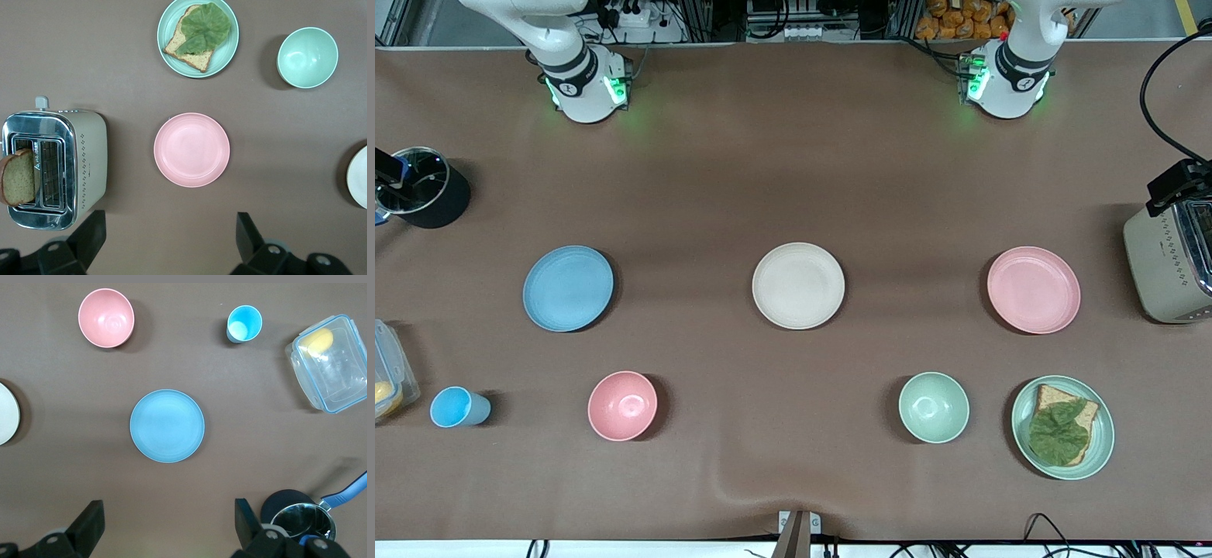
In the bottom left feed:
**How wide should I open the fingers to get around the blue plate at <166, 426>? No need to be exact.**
20 centimetres

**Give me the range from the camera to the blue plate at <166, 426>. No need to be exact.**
61 centimetres

